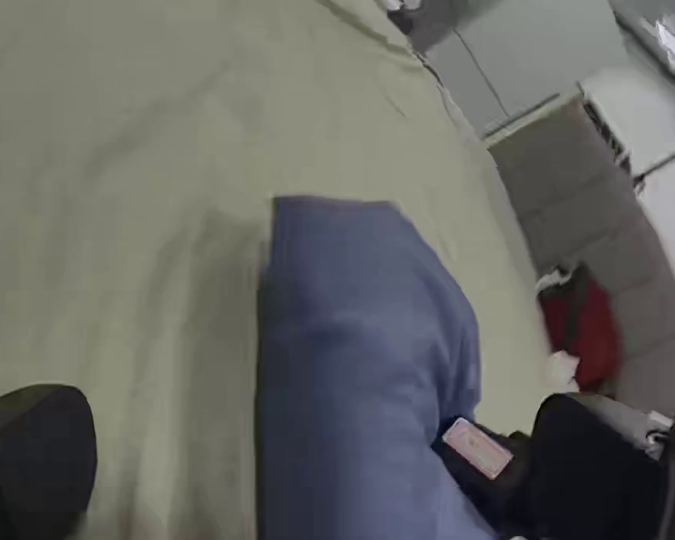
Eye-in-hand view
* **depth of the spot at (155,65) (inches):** 7.1
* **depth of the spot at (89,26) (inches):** 5.9
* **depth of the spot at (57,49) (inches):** 5.2
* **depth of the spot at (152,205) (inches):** 6.0
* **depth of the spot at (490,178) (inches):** 42.8
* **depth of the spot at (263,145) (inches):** 9.3
